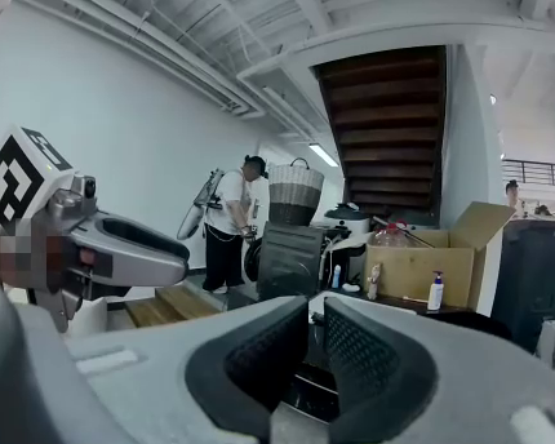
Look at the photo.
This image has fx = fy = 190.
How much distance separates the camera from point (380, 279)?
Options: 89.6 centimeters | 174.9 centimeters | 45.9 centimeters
89.6 centimeters
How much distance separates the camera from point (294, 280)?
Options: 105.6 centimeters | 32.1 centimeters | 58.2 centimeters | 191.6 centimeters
105.6 centimeters
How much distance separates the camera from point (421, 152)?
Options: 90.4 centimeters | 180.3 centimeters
180.3 centimeters
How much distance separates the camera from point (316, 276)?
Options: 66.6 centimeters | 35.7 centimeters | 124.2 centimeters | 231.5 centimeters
124.2 centimeters
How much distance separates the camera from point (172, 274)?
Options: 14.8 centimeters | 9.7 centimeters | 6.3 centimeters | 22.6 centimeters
14.8 centimeters
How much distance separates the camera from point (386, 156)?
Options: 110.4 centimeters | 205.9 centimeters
205.9 centimeters
